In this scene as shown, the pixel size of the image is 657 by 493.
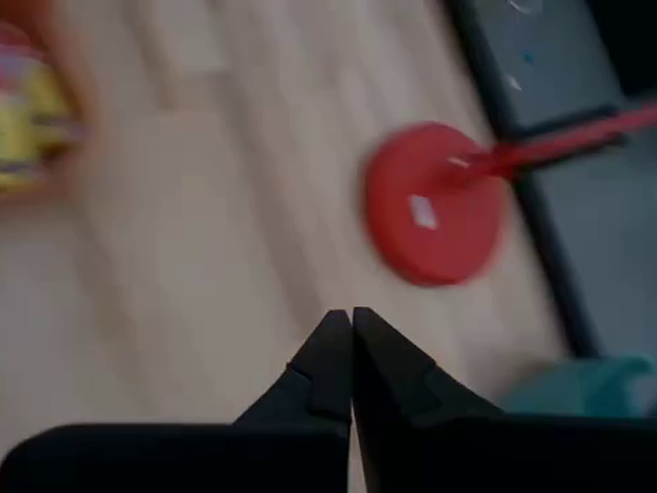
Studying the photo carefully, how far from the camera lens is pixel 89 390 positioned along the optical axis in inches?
10.61

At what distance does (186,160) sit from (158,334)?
0.126 metres

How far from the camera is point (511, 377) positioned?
0.436m

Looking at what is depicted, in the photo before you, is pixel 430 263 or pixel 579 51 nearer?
pixel 430 263

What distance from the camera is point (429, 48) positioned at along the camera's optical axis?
0.451 metres

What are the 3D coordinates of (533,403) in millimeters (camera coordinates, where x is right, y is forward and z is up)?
(176, 395, -136)

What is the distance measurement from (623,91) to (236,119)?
240.7 cm

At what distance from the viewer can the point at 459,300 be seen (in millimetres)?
420

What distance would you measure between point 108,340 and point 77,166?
11.8cm

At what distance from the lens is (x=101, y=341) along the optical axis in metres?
0.277

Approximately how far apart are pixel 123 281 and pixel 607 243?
2099mm

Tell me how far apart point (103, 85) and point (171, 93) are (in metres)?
0.047

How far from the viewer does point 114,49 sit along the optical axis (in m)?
0.307

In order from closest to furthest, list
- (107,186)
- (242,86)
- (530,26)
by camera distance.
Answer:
1. (107,186)
2. (242,86)
3. (530,26)

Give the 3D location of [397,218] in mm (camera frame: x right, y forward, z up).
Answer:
(55, 369, 23)

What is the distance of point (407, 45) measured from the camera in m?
0.438

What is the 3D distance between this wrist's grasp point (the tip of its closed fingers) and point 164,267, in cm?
22.5

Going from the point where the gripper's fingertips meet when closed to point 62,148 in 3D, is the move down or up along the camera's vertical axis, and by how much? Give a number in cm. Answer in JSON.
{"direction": "up", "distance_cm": 7.9}

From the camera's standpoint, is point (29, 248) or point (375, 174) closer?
point (29, 248)

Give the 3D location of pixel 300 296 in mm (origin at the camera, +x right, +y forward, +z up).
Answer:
(-23, 347, -39)

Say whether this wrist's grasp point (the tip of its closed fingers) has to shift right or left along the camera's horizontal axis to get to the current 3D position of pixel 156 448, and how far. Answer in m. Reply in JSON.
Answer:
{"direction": "left", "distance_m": 0.016}

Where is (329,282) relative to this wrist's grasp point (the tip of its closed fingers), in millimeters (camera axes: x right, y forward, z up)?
(-2, 251, -10)

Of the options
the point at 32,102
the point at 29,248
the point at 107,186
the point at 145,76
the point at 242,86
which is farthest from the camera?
the point at 242,86

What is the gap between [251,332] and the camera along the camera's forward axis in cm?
32.4

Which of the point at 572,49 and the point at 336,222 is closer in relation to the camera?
the point at 336,222

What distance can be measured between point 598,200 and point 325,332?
2198mm

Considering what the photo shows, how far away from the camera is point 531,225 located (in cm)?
47.6
